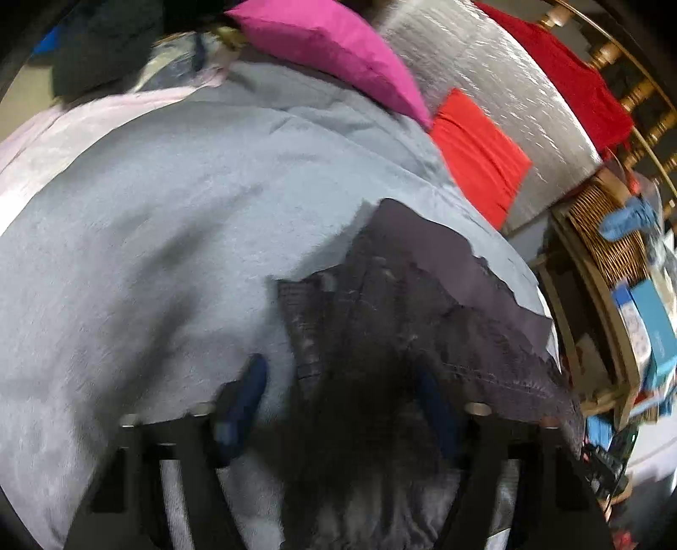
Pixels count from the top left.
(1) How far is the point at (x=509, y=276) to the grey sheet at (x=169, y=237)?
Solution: 650 millimeters
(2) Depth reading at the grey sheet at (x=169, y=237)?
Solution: 149 millimeters
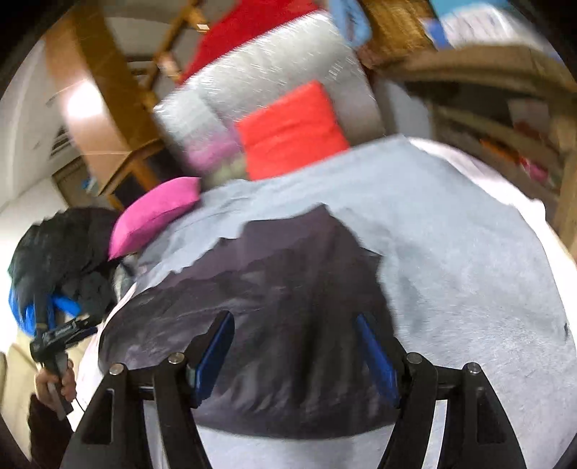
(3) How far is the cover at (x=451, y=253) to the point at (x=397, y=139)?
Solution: 471 millimeters
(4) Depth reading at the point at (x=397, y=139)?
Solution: 534 millimeters
